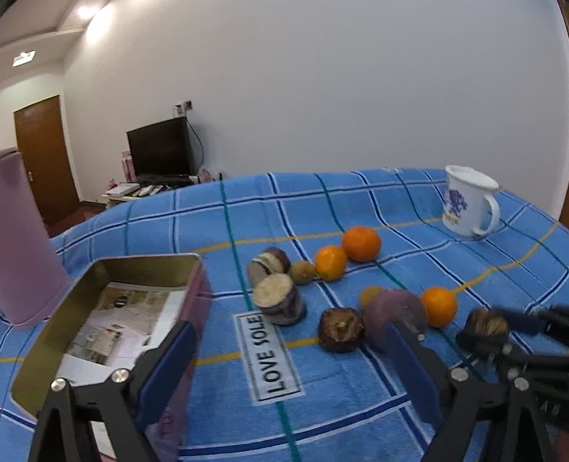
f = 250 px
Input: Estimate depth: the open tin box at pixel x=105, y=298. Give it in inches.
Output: It's about 9.1 in away.
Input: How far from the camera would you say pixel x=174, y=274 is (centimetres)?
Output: It's roughly 24.3 cm from the lens.
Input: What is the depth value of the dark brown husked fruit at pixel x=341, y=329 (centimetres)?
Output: 17.6 cm from the camera.
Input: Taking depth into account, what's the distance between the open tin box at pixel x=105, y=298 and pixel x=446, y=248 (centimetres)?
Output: Straight line: 44.2 cm.
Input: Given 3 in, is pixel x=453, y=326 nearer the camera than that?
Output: No
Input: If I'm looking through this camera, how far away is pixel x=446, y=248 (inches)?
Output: Pixel x=446, y=248 sits about 11.4 in away.
